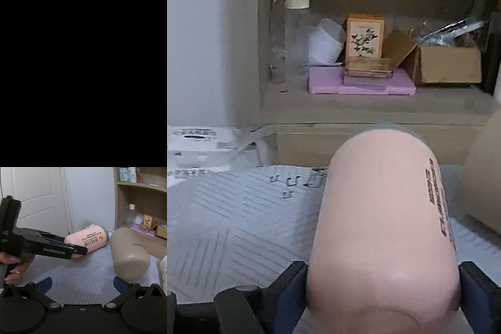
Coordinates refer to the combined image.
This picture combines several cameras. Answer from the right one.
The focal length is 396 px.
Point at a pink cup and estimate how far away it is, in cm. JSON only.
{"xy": [383, 242], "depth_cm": 13.2}
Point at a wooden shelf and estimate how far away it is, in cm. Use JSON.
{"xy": [417, 9], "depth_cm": 75.7}
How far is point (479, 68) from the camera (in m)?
0.680
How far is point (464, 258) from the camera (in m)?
0.219
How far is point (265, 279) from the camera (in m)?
0.191
